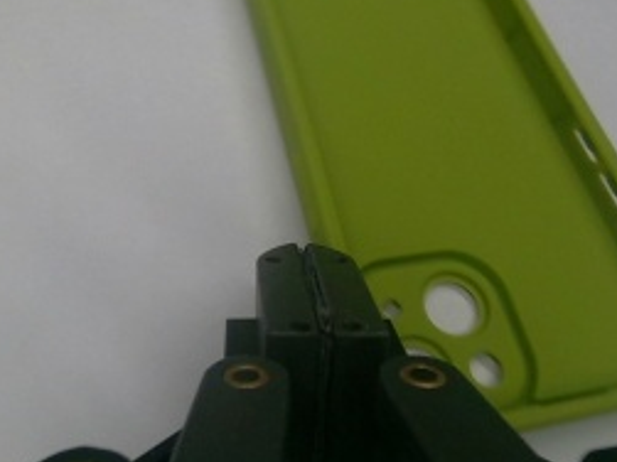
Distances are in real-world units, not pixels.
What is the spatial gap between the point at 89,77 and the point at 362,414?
0.371 ft

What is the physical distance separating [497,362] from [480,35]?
9.7 cm

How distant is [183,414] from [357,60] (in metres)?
0.097

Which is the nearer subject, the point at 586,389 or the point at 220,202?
the point at 586,389

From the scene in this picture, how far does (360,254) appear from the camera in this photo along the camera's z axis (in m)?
0.109

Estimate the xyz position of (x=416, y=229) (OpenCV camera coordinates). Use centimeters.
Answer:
(2.2, 0.0, 11.4)

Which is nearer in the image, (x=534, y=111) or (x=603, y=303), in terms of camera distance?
(x=603, y=303)

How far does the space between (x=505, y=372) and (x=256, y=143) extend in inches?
3.02

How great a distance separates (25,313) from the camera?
104mm

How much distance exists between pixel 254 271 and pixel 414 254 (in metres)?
0.034

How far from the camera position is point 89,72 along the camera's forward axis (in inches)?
5.39

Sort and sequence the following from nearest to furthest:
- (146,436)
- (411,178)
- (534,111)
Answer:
(146,436)
(411,178)
(534,111)

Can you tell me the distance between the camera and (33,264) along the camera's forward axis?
0.359 ft

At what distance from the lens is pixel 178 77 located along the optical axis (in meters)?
0.141

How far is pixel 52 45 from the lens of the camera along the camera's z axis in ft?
0.455

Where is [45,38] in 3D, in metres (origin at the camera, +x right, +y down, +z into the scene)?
(-0.071, -0.052, 0.140)

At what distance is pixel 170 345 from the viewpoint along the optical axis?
0.351 ft

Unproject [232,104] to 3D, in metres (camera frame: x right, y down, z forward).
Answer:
(-0.020, -0.033, 0.140)

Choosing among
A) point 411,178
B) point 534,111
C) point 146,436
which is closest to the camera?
point 146,436

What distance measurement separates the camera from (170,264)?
11.5cm

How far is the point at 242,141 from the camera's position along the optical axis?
135mm

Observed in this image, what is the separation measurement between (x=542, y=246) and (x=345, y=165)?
4.5cm

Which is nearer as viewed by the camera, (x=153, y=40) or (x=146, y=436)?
(x=146, y=436)
